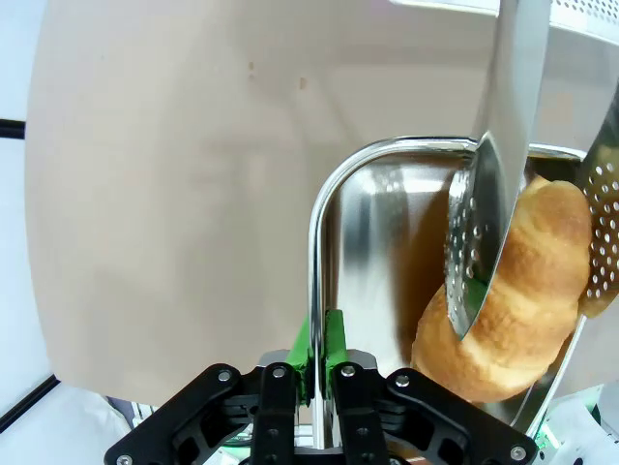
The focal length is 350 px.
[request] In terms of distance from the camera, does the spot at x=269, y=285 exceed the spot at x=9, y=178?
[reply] no
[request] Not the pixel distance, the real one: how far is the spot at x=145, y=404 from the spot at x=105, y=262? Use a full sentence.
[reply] Measured point to point, the spot at x=145, y=404 and the spot at x=105, y=262 are 20.6 cm apart.
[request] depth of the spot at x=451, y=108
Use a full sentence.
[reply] Relative to the camera, the spot at x=451, y=108 sits at a depth of 34.5 cm.
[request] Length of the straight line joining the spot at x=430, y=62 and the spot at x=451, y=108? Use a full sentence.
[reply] A straight line from the spot at x=430, y=62 to the spot at x=451, y=108 would be 5.6 cm long.
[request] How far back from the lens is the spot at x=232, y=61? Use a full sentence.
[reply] The spot at x=232, y=61 has a depth from the camera of 33.6 cm.
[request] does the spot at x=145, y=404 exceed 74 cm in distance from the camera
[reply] no
